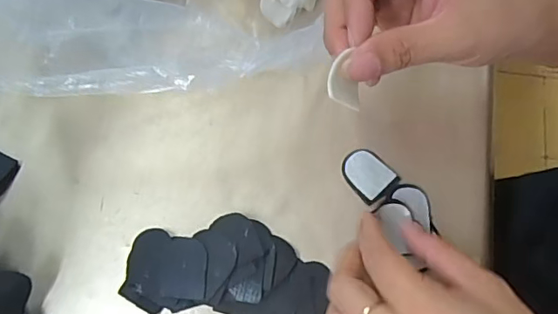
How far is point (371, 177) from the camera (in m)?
0.321
